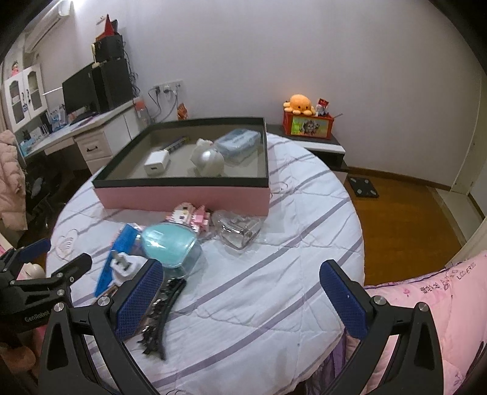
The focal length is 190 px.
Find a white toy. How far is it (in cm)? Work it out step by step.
Pixel: (208, 161)
Edges: (195, 166), (217, 151)
Size in the image = √((217 − 195)² + (166 − 151)²) = 27 px
True size ≈ 4.1 cm
Distance = focal length × true size / size in the image = 190 × 4.1 / 27 = 28.9 cm
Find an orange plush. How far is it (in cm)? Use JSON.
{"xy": [300, 104], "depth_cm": 100.7}
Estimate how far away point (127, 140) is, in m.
1.097
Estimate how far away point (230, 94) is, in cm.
117.1
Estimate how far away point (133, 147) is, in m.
0.344
